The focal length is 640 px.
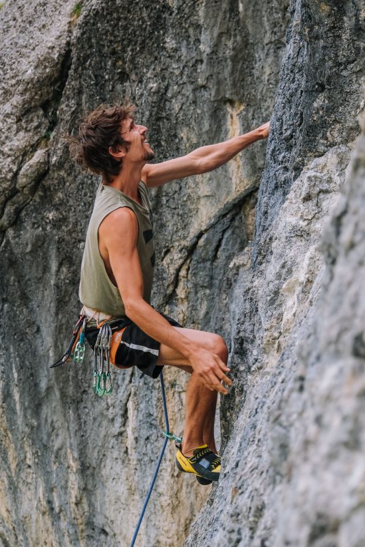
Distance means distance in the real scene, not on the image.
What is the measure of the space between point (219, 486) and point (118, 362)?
1.33 metres

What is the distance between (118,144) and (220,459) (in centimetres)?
232

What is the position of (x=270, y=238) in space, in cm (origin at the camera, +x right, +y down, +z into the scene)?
(58, -23, 418)

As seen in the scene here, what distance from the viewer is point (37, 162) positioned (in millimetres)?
7214

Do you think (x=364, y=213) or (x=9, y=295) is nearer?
(x=364, y=213)

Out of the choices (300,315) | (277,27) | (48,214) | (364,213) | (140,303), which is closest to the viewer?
(364,213)

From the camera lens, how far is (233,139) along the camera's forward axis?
555cm

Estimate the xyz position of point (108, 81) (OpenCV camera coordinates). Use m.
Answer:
(-0.79, -2.05, 6.83)

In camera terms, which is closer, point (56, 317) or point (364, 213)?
point (364, 213)

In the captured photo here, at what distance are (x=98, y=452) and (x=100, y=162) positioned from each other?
14.8 ft

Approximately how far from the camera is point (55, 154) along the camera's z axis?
282 inches

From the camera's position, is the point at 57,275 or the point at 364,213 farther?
the point at 57,275

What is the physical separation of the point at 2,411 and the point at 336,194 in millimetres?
6141

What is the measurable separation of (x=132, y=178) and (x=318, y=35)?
63.1 inches

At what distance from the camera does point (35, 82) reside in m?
7.12

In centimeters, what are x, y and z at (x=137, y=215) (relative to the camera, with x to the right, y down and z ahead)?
(-32, -41, 461)

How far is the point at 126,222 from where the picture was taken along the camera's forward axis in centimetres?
423

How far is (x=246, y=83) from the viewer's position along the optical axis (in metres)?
6.53

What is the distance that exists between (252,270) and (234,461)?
154 cm

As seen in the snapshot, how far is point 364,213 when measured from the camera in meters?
1.67

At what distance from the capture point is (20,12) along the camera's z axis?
786cm

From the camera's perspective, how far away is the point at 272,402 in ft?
9.19

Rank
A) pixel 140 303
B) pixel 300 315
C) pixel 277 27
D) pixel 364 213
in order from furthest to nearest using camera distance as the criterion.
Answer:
1. pixel 277 27
2. pixel 140 303
3. pixel 300 315
4. pixel 364 213
